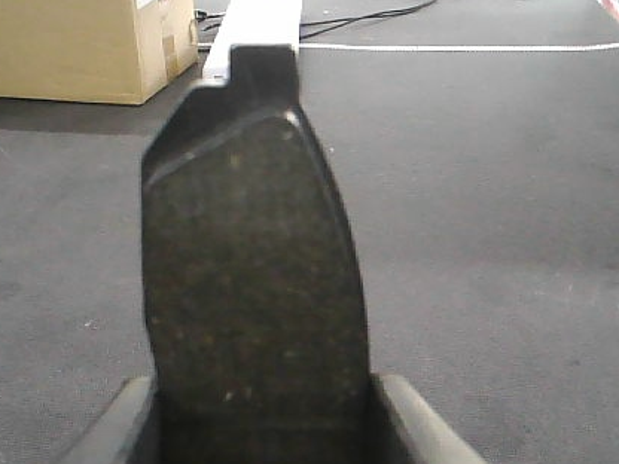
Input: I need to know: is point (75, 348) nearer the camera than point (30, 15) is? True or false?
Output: True
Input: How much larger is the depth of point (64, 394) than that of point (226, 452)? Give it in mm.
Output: 400
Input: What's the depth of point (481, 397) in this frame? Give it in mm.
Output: 512
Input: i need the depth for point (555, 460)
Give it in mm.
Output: 463
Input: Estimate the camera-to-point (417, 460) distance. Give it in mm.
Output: 95
